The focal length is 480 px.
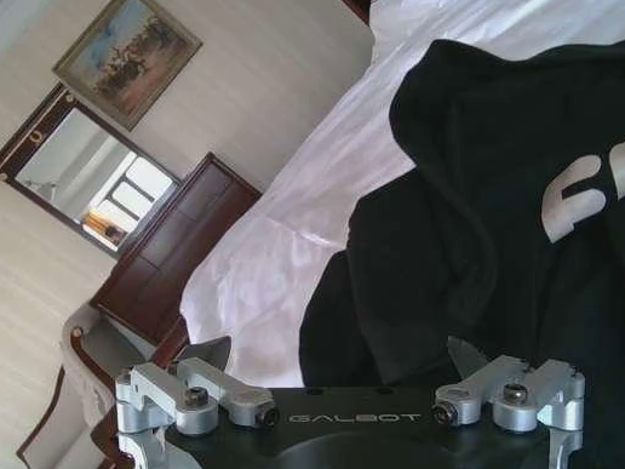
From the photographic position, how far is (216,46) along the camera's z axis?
130.34 inches

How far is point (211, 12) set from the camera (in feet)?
10.787

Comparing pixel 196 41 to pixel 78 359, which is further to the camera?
pixel 196 41

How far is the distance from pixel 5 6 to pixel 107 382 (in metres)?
2.389

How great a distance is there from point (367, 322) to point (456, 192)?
3.41 inches

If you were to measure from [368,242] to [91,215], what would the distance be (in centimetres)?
321.1

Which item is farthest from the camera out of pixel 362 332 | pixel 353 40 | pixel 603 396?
pixel 353 40

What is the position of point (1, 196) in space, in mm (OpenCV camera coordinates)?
(-1975, -240, 3025)

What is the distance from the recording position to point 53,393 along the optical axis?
3146 millimetres

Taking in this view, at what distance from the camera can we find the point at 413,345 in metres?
0.235

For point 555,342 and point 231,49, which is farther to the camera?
point 231,49

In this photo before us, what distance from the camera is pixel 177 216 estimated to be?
287.3 cm

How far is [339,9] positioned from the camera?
11.523 ft

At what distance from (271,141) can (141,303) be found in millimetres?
1439

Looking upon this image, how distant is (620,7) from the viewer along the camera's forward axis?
1.476ft

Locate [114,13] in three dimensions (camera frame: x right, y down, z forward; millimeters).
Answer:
(-1300, -1450, 3126)

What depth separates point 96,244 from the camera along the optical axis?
3.137 m
